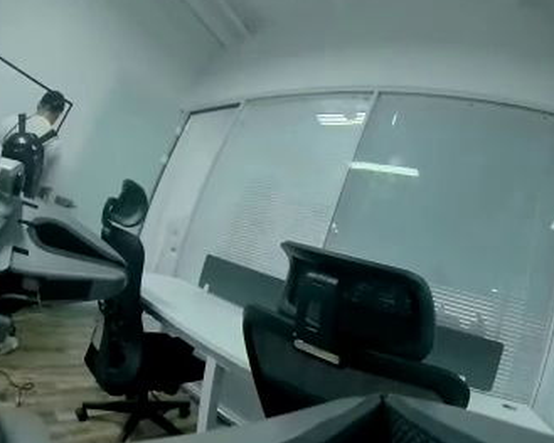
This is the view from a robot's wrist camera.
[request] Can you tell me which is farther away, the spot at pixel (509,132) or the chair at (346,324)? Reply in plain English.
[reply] The spot at pixel (509,132), it's more distant.
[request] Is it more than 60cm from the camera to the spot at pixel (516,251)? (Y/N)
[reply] Y
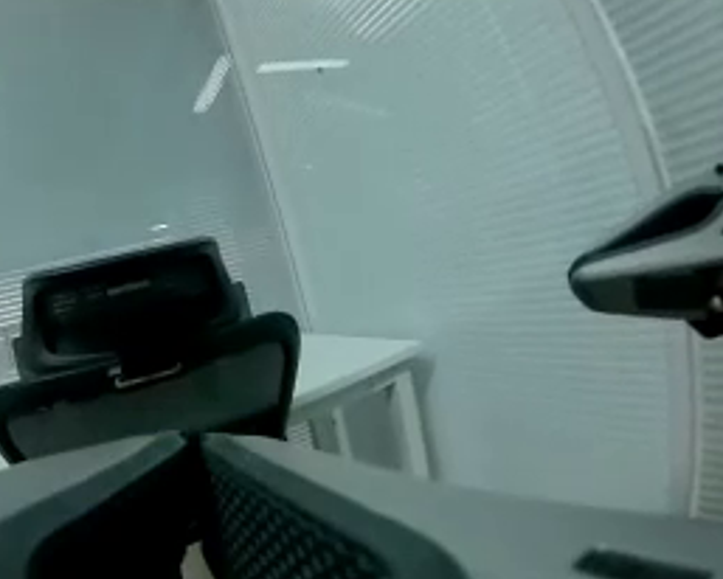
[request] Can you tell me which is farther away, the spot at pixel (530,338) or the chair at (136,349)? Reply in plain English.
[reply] The spot at pixel (530,338), it's more distant.
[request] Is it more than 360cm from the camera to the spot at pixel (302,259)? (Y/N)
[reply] N
